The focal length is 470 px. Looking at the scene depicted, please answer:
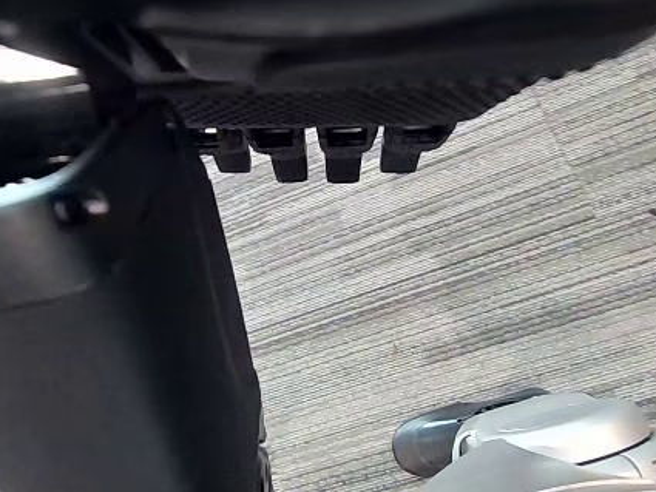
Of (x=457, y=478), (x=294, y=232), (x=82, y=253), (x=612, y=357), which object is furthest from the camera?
(x=294, y=232)

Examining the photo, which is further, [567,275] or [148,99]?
[567,275]

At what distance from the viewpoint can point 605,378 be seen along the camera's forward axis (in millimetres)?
531

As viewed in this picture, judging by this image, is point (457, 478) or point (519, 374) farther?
point (519, 374)

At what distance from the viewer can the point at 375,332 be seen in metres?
0.591

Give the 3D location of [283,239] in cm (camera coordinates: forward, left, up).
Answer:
(63.9, 6.1, 0.8)

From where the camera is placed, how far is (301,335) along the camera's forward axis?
60.8cm

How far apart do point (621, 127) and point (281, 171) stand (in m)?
0.582

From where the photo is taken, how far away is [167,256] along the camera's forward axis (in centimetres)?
5.1

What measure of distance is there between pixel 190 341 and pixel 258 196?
61.8 cm

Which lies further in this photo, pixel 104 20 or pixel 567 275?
pixel 567 275

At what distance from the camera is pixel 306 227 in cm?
63.6

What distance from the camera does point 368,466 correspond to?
566 mm

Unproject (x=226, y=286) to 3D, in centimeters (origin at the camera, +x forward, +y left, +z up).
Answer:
(6.9, 1.5, -0.6)

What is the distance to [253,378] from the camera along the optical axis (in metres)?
0.086

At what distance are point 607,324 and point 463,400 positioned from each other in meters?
0.178

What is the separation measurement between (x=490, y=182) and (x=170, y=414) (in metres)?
0.596

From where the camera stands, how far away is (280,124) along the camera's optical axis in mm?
75

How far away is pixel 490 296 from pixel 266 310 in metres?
0.282

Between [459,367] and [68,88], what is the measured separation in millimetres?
572

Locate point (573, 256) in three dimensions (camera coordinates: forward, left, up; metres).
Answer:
(0.561, -0.284, -0.012)

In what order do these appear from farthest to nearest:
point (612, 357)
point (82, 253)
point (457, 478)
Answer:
point (612, 357)
point (457, 478)
point (82, 253)

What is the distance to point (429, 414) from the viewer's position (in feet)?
1.802
